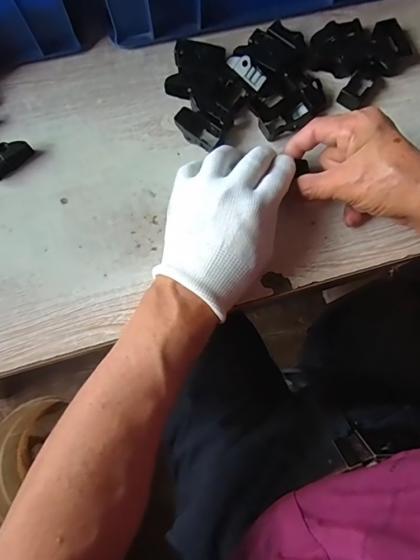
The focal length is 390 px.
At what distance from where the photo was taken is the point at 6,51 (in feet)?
1.197

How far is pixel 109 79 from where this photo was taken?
0.390 meters

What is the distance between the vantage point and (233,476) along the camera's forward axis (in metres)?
0.419

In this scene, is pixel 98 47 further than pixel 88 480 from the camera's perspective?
Yes

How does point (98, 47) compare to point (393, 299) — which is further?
point (393, 299)

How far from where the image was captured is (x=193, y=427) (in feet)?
1.581

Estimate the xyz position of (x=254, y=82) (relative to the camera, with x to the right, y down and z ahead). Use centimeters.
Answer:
(4.3, -19.2, 37.0)

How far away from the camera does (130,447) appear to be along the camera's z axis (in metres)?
0.271

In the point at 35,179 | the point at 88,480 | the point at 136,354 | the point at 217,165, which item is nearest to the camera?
the point at 88,480

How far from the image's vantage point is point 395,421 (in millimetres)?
368

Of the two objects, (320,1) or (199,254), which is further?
(320,1)

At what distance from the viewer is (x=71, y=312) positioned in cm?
34.4

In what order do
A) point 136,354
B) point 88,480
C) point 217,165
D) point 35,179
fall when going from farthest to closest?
point 35,179 → point 217,165 → point 136,354 → point 88,480

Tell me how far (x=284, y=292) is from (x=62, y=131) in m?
0.263

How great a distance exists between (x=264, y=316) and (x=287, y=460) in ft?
2.369

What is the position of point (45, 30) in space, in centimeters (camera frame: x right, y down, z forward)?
(-15.7, -23.8, 36.0)

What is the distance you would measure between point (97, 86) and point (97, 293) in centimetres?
21.3

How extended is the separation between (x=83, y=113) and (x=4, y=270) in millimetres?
171

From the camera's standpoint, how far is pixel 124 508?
10.34 inches

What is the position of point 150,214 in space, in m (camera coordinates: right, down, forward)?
(-0.056, -0.061, 0.362)

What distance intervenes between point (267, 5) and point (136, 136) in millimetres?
194

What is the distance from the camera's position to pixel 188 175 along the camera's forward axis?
1.087 ft

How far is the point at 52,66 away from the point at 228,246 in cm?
27.7
